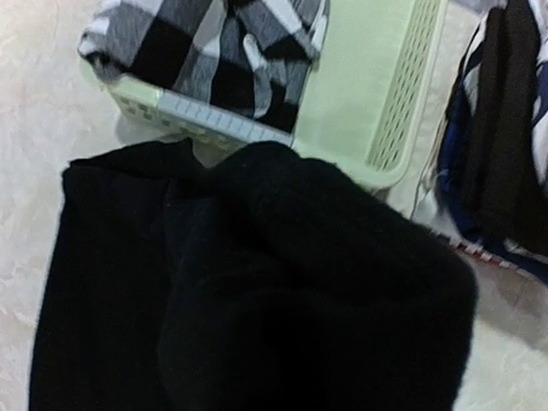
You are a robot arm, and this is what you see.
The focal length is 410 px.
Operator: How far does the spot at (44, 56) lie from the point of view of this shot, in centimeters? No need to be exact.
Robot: 32cm
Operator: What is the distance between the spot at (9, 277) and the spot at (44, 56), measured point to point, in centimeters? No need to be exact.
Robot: 19cm
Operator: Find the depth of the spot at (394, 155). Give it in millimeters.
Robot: 242mm
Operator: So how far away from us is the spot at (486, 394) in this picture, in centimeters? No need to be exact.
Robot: 27cm
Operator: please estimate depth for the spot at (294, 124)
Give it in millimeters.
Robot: 307mm
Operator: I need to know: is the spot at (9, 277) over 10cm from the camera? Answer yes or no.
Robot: yes
